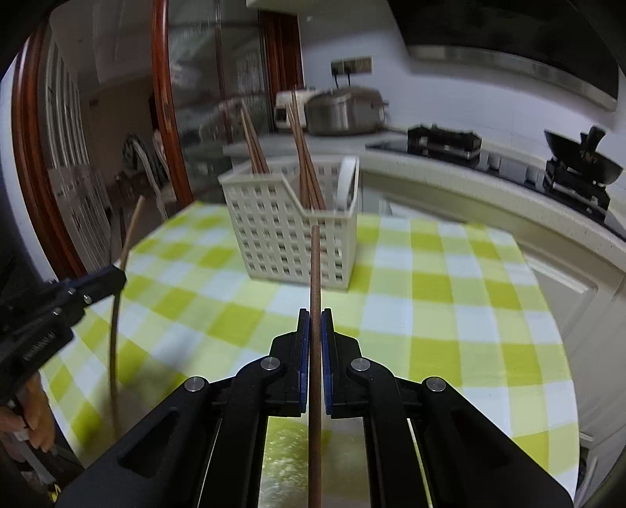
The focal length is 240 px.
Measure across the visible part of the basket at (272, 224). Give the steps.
Physical size ~ 16.4 cm
Edges: (284, 281), (289, 157)
Size in the image = sqrt((289 - 284)**2 + (281 - 157)**2) = 124 px
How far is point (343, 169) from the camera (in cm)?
27.4
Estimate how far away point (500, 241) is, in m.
0.367
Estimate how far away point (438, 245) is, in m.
0.373
